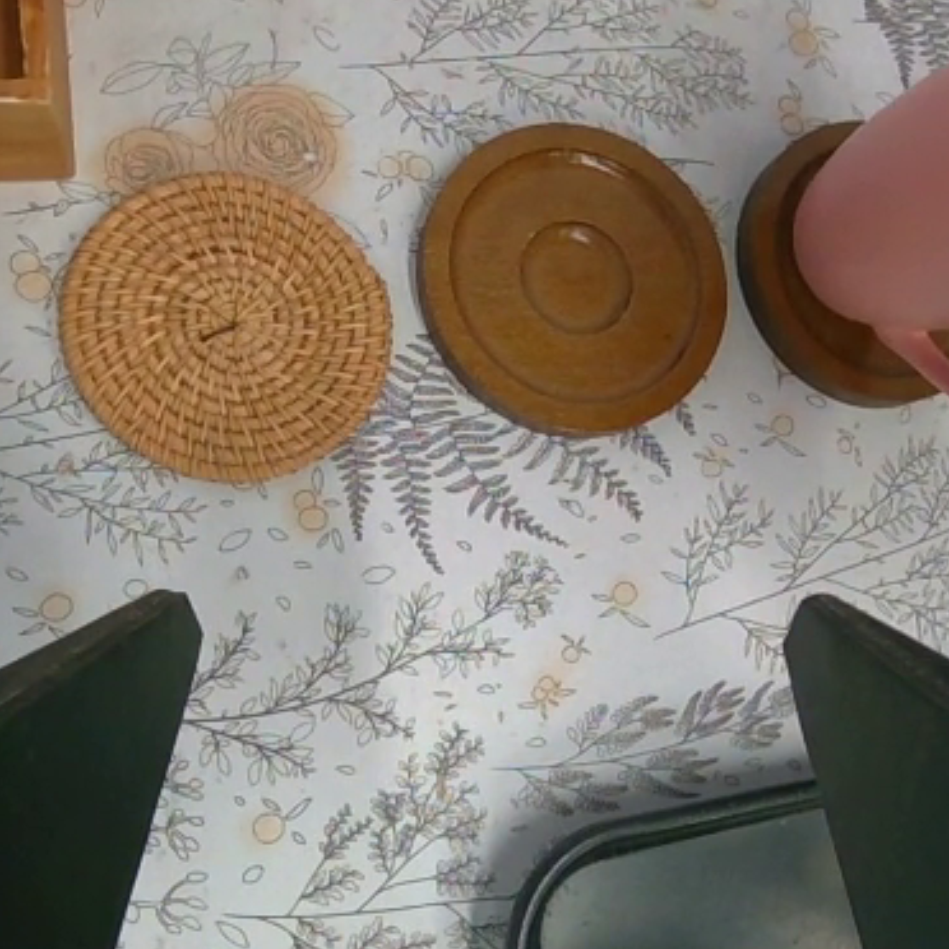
### width of the woven coaster at column 228, row 330? Reply in plain English.
The real width of the woven coaster at column 228, row 330 is roughly 9.8 cm.

### distance camera the woven coaster at column 228, row 330
Reply in plain English.
Measured from the camera, the woven coaster at column 228, row 330 is 30.6 cm away.

